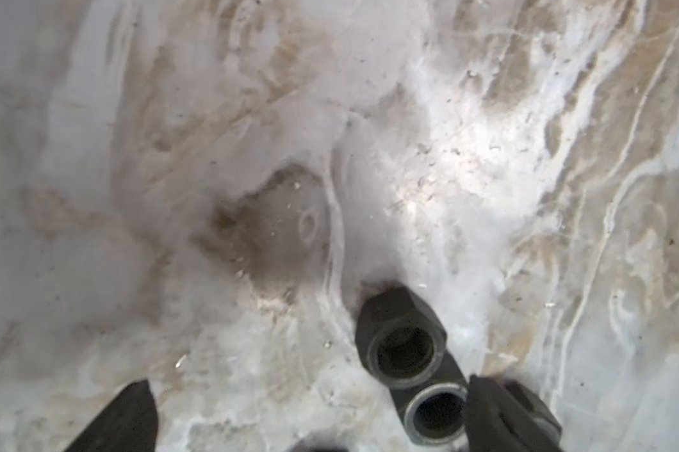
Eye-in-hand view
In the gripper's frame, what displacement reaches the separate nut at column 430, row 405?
right 0.033 m / down 0.021 m / forward 0.017 m

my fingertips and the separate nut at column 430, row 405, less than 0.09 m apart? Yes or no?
yes

